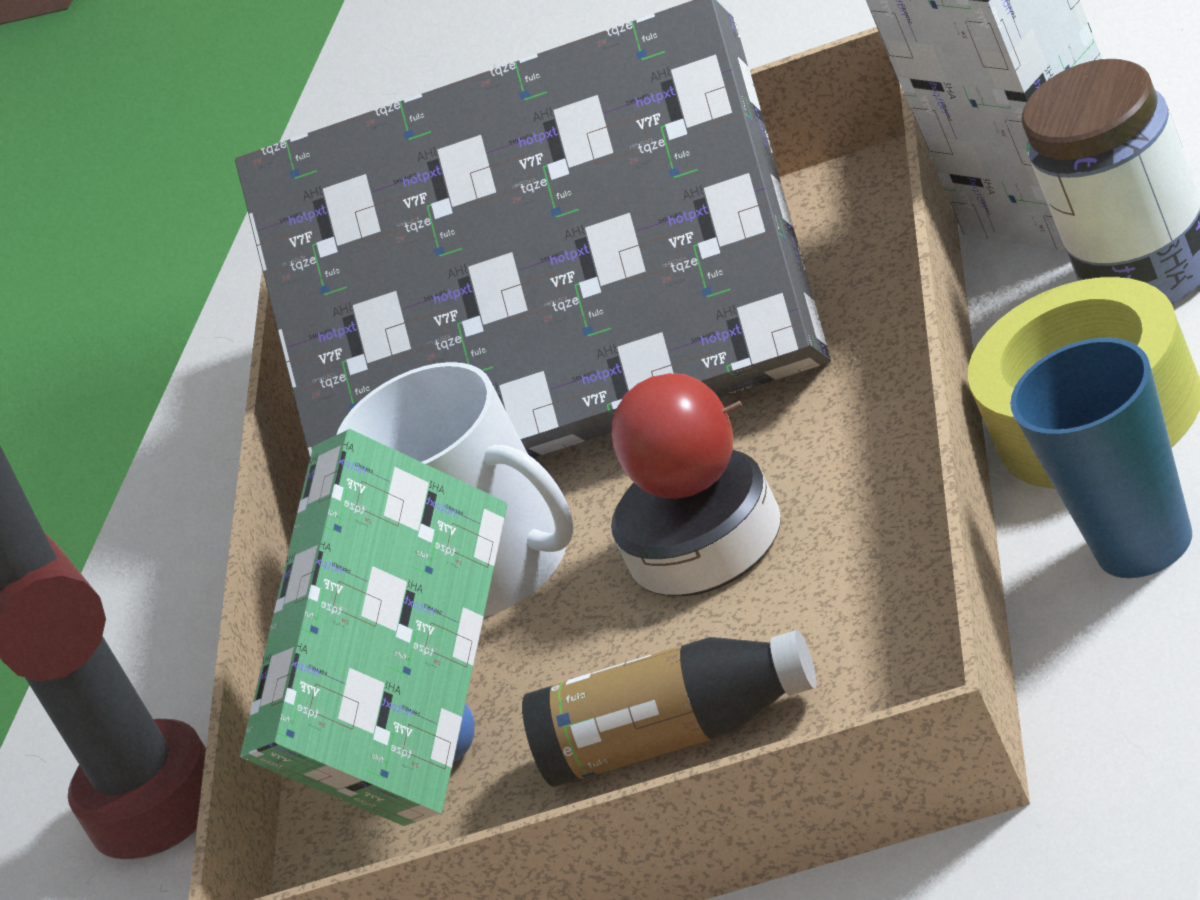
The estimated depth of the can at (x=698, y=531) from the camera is 215 centimetres.
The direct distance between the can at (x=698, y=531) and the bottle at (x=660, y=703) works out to 13 centimetres.
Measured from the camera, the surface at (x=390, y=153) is 231 centimetres away.
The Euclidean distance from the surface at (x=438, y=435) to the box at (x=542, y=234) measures 13 centimetres.
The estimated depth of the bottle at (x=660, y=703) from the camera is 204 centimetres.
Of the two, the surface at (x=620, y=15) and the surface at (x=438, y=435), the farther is the surface at (x=620, y=15).
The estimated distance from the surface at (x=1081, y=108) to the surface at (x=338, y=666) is 49 centimetres.
